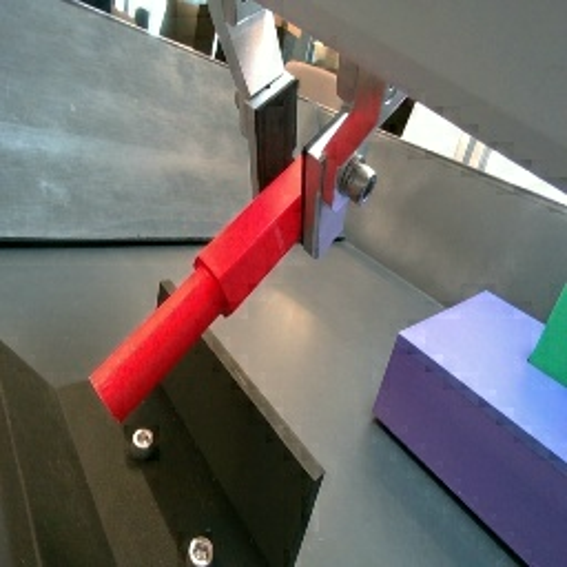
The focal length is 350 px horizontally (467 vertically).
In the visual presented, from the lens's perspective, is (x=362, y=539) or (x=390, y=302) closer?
(x=362, y=539)

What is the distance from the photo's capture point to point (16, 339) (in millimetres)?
199

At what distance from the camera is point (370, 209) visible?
56.8 cm

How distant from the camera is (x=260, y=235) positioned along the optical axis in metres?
0.124

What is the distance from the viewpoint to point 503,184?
0.457 m

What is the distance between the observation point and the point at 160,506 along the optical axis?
0.471 feet

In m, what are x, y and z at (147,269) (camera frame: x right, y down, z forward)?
(-0.116, -0.009, 0.309)

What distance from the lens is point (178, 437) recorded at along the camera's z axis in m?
0.173

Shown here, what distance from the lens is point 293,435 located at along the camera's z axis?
135mm

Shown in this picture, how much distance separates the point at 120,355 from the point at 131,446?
0.060 m

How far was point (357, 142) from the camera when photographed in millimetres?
109

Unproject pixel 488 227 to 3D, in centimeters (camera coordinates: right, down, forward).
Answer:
(28.5, -5.7, 46.2)

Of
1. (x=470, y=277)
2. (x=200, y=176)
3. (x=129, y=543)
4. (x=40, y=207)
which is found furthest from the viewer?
(x=470, y=277)

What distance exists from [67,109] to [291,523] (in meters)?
0.335

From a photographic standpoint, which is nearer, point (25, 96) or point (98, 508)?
point (98, 508)

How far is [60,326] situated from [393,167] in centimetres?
49.2

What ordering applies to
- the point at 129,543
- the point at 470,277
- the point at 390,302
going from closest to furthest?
the point at 129,543, the point at 390,302, the point at 470,277

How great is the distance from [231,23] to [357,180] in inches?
2.25

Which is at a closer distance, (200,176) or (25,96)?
(25,96)

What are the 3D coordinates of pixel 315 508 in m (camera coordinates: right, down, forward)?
(0.020, 0.087, 0.176)

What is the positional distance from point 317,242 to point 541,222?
43.3cm

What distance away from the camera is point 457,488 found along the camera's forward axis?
0.206m

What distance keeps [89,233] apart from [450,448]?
0.307 meters
